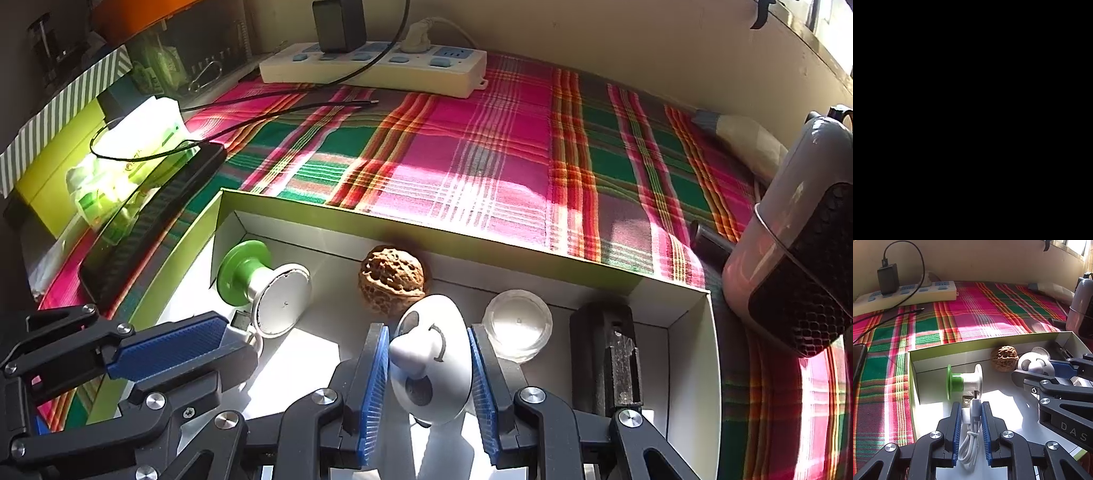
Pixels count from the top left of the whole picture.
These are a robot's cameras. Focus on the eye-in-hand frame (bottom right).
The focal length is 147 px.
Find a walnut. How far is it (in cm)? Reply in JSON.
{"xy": [1004, 358], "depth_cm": 15.4}
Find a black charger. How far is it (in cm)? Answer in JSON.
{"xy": [888, 279], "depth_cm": 23.4}
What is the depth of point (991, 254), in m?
0.342
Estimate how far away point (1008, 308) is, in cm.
29.3
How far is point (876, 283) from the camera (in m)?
0.307
